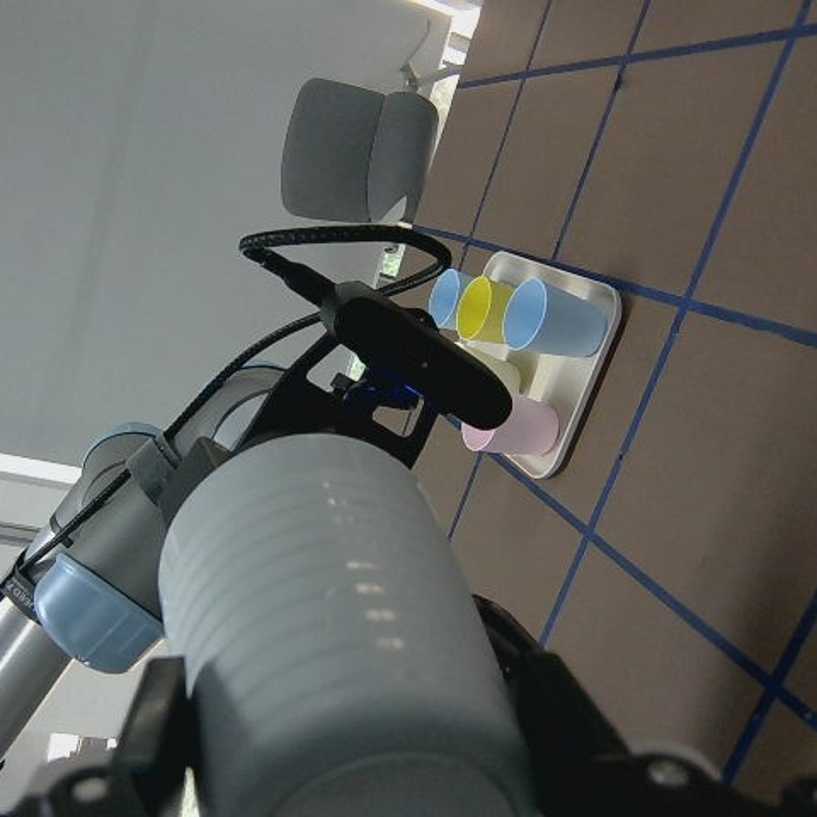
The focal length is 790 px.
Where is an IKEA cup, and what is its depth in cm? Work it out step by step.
Location: (482, 307)
Edge pixels: (476, 340), (489, 280)
Size in pixels = √((489 - 476)² + (340 - 280)²) = 61 px
Actual size ≈ 7.2 cm
Depth = focal length · actual size / size in pixels = 790 · 7.2 / 61 = 93.2 cm
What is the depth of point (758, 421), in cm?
62.3
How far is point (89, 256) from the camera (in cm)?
225.4
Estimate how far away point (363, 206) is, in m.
2.20
